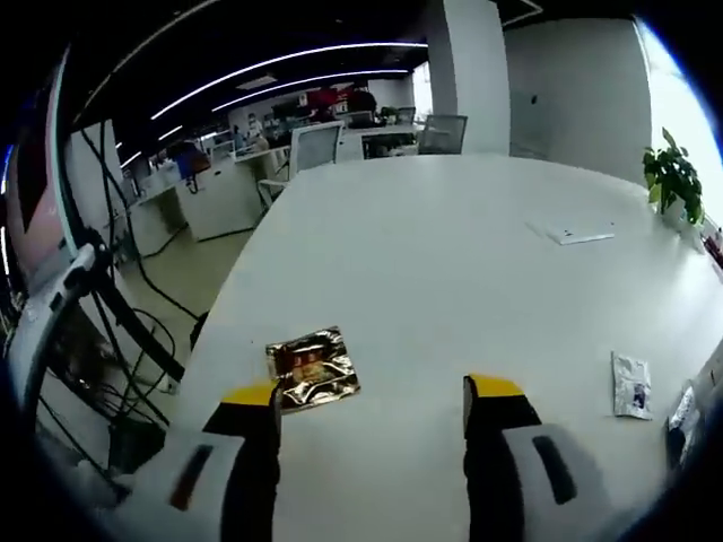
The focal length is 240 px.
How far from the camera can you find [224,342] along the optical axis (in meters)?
0.186

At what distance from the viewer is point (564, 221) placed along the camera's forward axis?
0.291 metres

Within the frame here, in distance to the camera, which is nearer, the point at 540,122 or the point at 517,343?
the point at 517,343

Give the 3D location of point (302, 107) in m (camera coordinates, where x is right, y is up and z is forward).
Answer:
(-1.104, 2.819, 3.317)

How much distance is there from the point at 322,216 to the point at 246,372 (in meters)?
0.278

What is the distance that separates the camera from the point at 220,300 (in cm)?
23.4

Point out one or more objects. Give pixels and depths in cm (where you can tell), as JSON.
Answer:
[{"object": "white counter", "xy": [452, 248], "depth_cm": 26.1}, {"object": "potted plant", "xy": [676, 181]}, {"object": "small clear sachet", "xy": [632, 385]}, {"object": "gold foil sachet", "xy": [312, 366], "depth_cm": 16.3}]

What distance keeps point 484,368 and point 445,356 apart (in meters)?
0.030

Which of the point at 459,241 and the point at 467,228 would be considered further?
the point at 467,228

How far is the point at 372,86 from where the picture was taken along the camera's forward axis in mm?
3881

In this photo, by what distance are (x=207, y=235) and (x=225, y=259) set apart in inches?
26.03

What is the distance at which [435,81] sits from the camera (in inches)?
82.66

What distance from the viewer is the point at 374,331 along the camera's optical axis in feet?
0.602

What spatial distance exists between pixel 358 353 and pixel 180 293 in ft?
6.568

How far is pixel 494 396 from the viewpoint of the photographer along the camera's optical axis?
0.251 feet

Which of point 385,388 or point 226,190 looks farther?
point 226,190

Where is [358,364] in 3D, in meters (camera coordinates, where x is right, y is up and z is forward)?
(-0.005, -0.067, 0.161)

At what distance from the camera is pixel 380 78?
3781 mm
